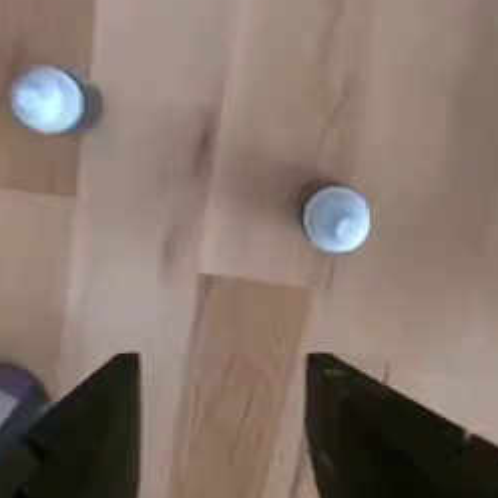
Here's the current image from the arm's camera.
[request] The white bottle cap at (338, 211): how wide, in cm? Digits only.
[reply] 1.9
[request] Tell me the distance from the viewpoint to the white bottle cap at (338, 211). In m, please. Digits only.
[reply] 0.172
